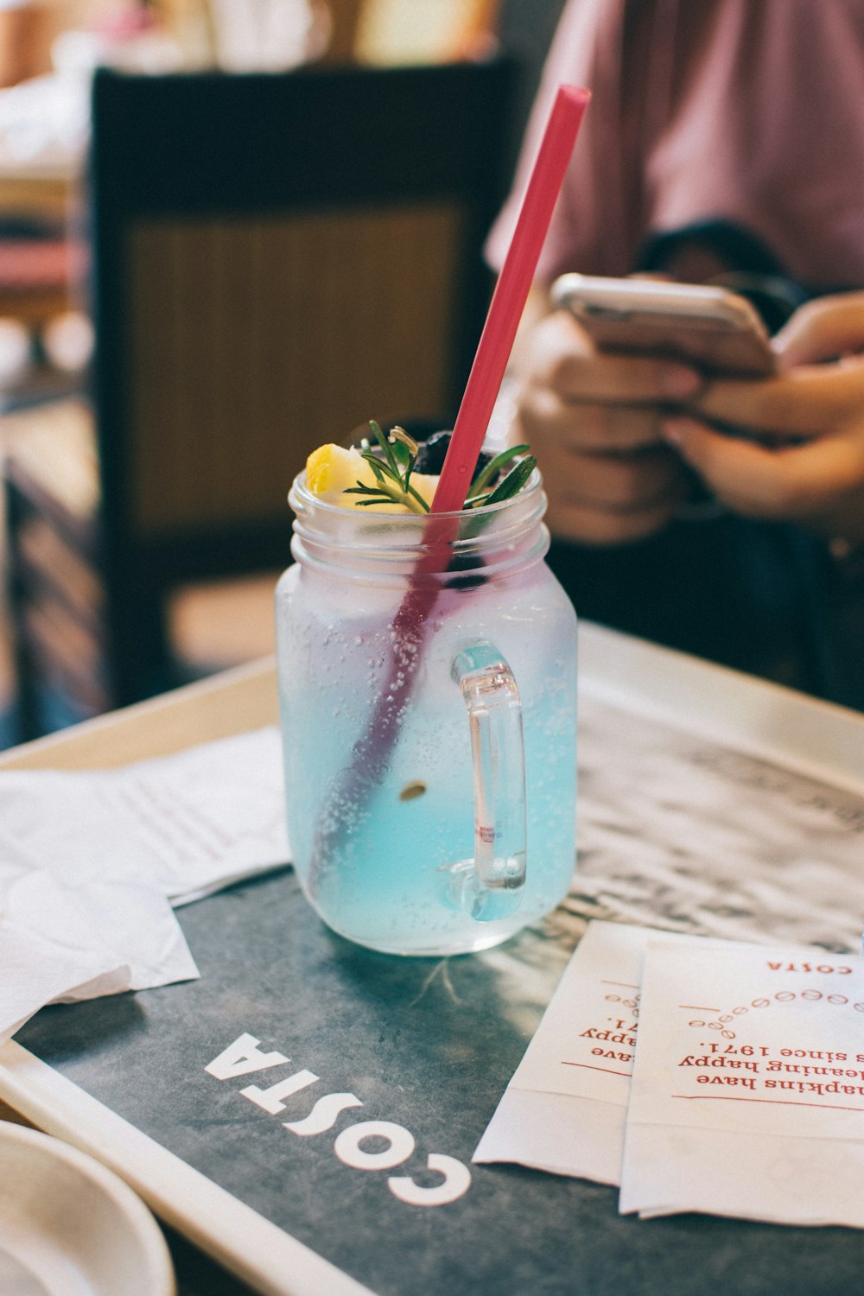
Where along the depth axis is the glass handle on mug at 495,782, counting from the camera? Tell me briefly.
Maybe 53.2 centimetres.
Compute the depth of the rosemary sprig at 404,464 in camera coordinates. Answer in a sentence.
That's 55.8 centimetres.
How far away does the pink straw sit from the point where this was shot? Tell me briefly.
Roughly 53.6 centimetres.
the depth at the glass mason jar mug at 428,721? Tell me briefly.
About 55.4 centimetres from the camera.
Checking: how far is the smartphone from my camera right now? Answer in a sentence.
It's about 70.4 centimetres away.
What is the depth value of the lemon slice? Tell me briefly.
About 55.4 centimetres.
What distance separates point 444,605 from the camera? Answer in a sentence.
It's 55.2 centimetres away.
